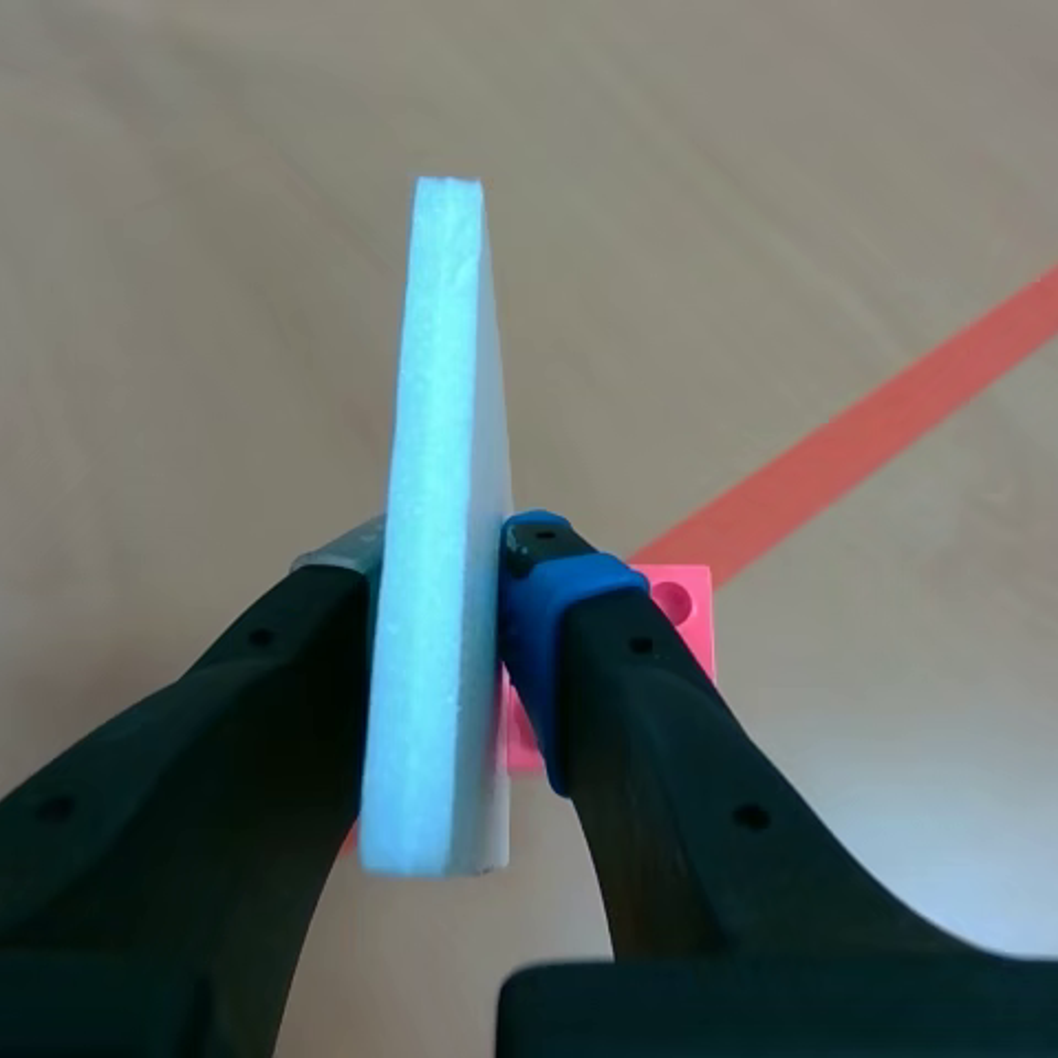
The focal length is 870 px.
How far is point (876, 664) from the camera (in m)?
0.223
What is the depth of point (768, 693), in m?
0.215
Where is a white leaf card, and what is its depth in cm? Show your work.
Location: (430, 419)
Edge pixels: (433, 876), (438, 177)
Apparent size = sqrt((438 - 433)^2 + (876 - 177)^2) = 699 px
True size: about 7.1 cm
Distance = focal length * true size / apparent size = 870 * 7.1 / 699 = 8.8 cm
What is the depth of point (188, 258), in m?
0.254
